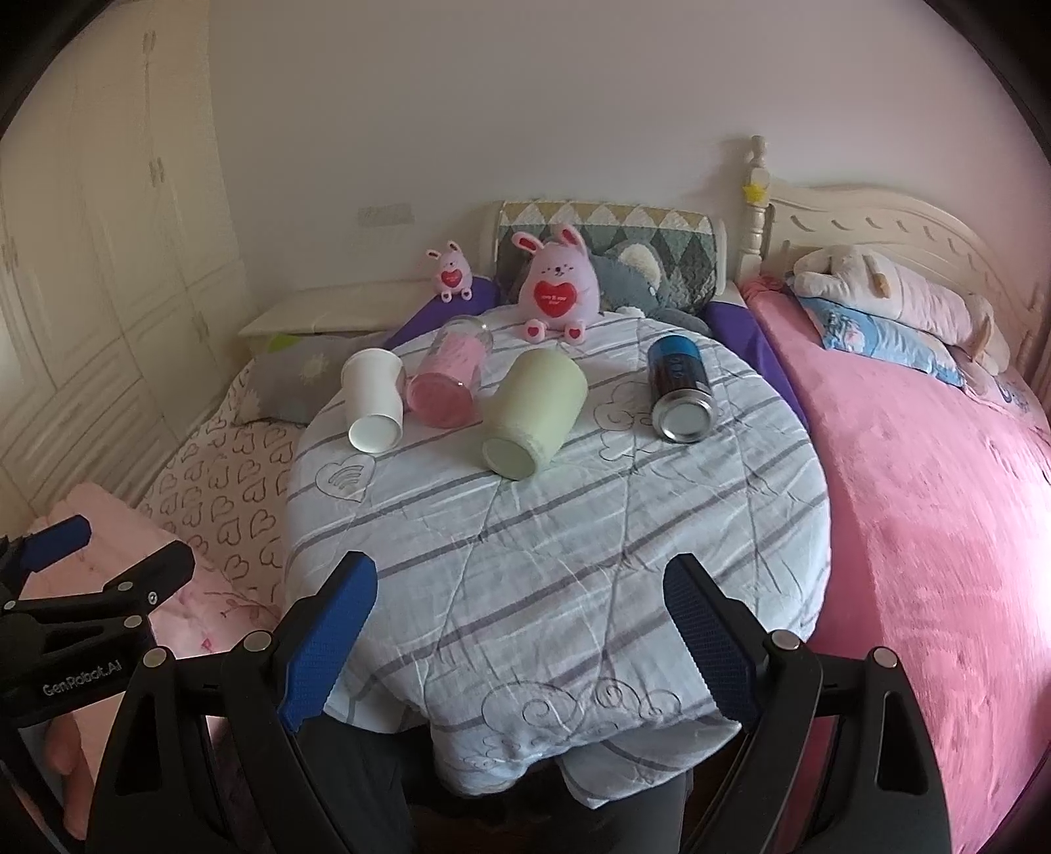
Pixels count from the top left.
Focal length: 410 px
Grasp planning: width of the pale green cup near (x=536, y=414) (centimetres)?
7.3

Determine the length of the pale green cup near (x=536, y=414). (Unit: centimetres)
12.5

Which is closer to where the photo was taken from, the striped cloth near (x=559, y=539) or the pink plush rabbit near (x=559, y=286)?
striped cloth

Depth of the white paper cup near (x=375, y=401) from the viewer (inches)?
14.3

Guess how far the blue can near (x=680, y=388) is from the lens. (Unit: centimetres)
34.0

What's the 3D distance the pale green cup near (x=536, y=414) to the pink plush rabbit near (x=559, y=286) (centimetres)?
26.3

